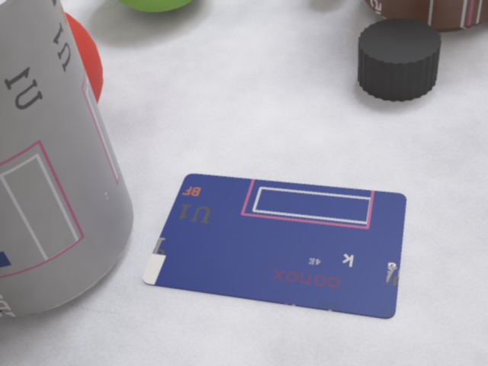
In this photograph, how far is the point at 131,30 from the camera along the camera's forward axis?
338 mm

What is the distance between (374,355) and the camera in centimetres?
19.2

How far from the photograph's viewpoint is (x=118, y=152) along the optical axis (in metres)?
0.271

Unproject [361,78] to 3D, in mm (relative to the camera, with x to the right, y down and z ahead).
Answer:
(51, -45, 279)

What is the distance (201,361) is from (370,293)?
0.058m

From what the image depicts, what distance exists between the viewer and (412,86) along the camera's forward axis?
0.267 metres

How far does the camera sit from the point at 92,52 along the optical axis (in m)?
0.262

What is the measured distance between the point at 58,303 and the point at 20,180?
54 mm

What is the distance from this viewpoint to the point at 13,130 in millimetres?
167

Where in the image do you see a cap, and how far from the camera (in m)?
(398, 59), 0.261 m

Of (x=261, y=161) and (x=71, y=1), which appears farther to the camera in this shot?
(x=71, y=1)

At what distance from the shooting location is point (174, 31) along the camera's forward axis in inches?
13.09

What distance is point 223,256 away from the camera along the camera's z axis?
22.4 centimetres

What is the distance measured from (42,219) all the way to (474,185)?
15.2cm

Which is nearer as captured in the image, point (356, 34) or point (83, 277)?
point (83, 277)

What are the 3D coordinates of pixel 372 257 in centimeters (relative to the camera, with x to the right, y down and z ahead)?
(4.4, 2.5, 21.7)

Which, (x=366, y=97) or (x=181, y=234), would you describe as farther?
(x=366, y=97)

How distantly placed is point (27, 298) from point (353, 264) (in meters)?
0.108
